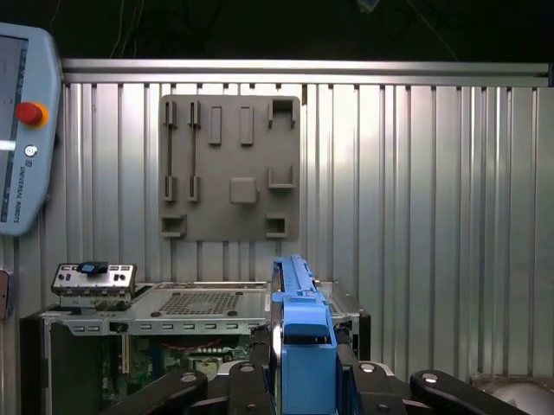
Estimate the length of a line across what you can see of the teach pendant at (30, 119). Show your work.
True size ≈ 28.0 cm
Opposite edges: (30, 27), (30, 226)
Apparent size = 226 - 27 = 199 px
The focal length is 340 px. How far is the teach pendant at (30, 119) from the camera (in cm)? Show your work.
Distance = focal length * true size / apparent size = 340 * 28.0 / 199 = 47.8 cm
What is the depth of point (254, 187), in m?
0.38
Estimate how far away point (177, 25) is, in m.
1.33
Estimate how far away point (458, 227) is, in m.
0.53
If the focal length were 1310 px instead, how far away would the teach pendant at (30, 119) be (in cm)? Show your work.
Distance = focal length * true size / apparent size = 1310 * 28.0 / 199 = 184.3 cm
